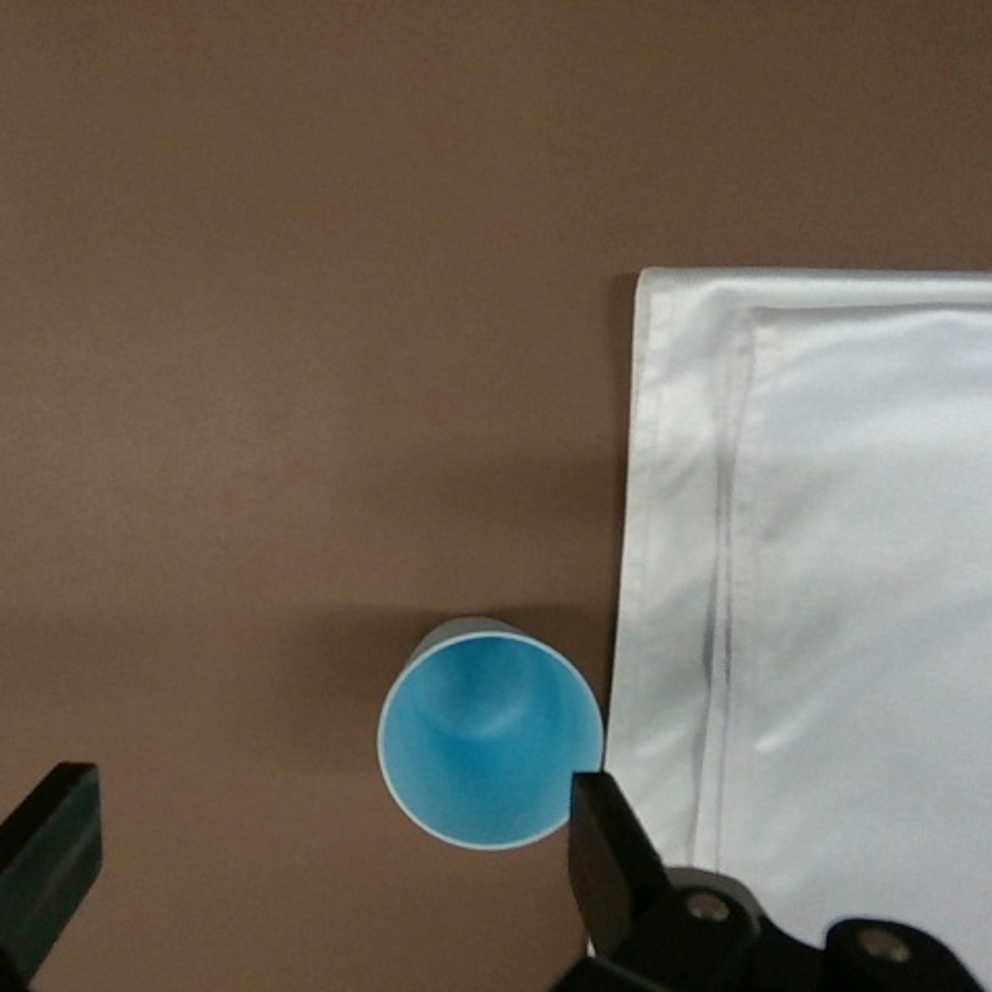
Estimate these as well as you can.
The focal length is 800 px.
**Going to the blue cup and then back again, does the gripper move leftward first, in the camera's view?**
No

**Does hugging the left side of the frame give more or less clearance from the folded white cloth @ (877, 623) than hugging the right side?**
More

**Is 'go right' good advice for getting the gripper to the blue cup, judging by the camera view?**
Yes

